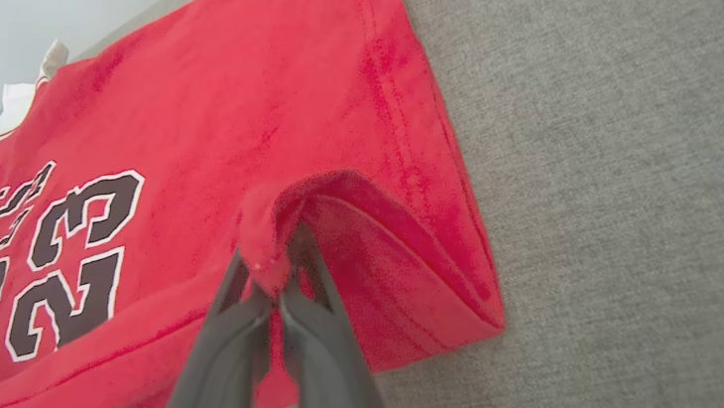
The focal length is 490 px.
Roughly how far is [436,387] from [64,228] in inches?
7.83

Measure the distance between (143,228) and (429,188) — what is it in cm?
12.3

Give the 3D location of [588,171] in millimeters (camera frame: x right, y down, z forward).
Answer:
(64, -9, 149)

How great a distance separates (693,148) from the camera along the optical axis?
142 mm

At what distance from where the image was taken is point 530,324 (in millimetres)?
135

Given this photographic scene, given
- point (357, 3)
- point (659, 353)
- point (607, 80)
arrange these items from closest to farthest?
point (659, 353) → point (607, 80) → point (357, 3)

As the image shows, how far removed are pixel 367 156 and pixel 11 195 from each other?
0.249 m

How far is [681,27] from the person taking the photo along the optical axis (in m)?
0.161

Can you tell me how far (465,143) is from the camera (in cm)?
17.0

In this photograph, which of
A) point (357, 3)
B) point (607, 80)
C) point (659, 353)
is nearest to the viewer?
point (659, 353)

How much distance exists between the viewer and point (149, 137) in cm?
23.4

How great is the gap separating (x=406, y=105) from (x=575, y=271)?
3.06 inches

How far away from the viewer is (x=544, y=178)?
0.153 meters

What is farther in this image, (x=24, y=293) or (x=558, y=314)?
(x=24, y=293)

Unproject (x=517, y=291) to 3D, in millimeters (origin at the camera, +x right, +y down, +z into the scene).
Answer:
(42, 24, 140)

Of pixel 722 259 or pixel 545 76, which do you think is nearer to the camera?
pixel 722 259

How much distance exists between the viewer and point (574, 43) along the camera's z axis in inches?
6.81

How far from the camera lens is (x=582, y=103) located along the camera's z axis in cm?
16.1

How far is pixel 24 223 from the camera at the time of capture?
0.254 m

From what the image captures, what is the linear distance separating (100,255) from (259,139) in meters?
0.091

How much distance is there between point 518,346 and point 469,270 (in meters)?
0.023

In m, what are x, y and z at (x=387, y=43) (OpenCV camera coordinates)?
(0.009, -0.061, 0.191)

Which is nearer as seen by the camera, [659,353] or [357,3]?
[659,353]
